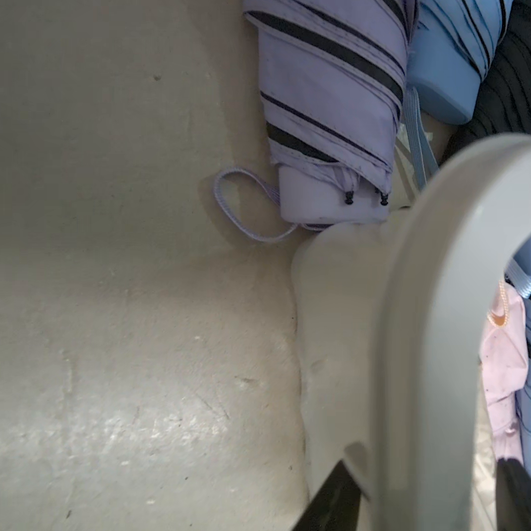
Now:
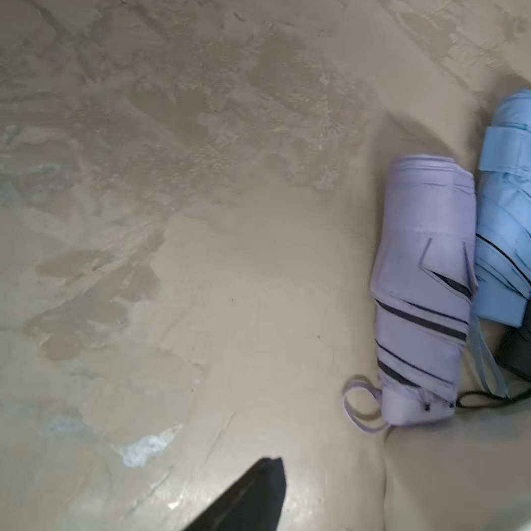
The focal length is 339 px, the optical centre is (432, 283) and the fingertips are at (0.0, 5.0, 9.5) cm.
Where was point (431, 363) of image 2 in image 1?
[351, 123]
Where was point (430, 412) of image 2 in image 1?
[355, 208]
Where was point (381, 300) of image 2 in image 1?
[260, 9]
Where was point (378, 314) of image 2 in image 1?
[259, 42]
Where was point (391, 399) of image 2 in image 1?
[293, 184]
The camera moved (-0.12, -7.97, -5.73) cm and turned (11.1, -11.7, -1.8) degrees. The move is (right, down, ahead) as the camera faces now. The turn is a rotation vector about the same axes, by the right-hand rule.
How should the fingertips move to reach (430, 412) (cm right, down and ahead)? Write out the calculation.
Match in image 1: (355, 208)
Lens distortion: small, but non-square pixels can throw off triangulation
Estimated depth ≈ 21.7 cm
Right of the camera ≈ -0.1 cm
Down from the camera ≈ 7.7 cm
Offset = (right, down, depth) − fingertips = (-0.1, 7.7, 21.7) − (0.0, 5.0, 9.5) = (-0.1, 2.7, 12.2) cm
Between the fingers? no
